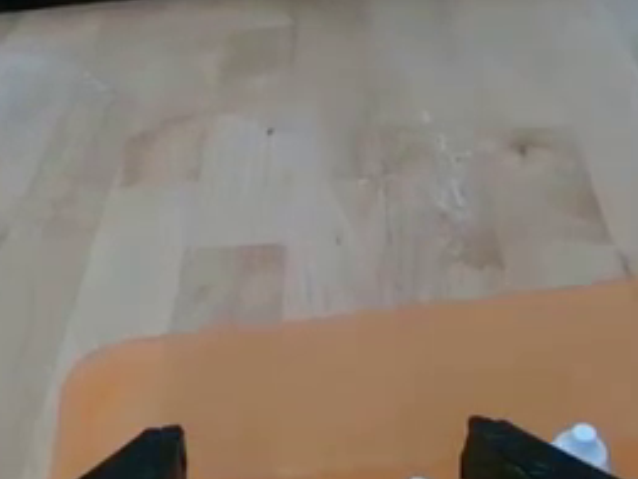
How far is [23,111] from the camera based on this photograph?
0.480m

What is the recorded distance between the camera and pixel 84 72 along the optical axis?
20.03 inches

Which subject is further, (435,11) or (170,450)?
(435,11)

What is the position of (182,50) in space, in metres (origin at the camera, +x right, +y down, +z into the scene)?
(-0.089, -0.122, 0.519)

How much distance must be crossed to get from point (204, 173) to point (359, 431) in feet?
0.639

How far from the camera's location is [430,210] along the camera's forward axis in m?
0.377

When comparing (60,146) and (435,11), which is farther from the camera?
(435,11)

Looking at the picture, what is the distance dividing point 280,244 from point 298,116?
4.23 inches

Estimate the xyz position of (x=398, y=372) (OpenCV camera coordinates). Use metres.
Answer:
(0.024, 0.040, 0.241)

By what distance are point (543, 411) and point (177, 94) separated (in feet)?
0.992

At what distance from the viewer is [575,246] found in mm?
350

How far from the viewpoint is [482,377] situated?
9.66 inches

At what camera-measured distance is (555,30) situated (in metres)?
0.493

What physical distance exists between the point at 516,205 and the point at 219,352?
0.627 ft

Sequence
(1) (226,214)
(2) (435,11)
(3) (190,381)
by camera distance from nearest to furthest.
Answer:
(3) (190,381) → (1) (226,214) → (2) (435,11)

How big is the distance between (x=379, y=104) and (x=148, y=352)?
0.257 meters

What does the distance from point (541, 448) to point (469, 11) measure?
464 mm

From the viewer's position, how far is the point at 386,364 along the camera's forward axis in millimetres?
238

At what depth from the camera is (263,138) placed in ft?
1.424

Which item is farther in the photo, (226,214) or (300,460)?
(226,214)

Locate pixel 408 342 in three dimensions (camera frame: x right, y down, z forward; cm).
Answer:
(2.6, 3.0, 23.4)

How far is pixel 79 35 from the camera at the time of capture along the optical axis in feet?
1.802

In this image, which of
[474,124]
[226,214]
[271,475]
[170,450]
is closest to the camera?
[170,450]
